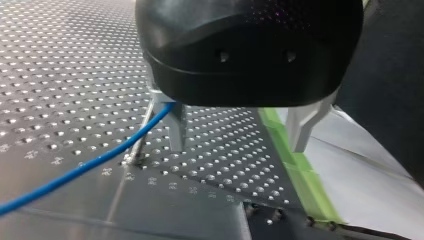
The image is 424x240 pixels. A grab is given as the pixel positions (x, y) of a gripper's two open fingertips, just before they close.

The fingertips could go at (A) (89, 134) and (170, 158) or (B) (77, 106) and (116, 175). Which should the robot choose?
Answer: A

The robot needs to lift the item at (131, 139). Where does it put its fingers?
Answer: [[34, 123], [149, 150]]

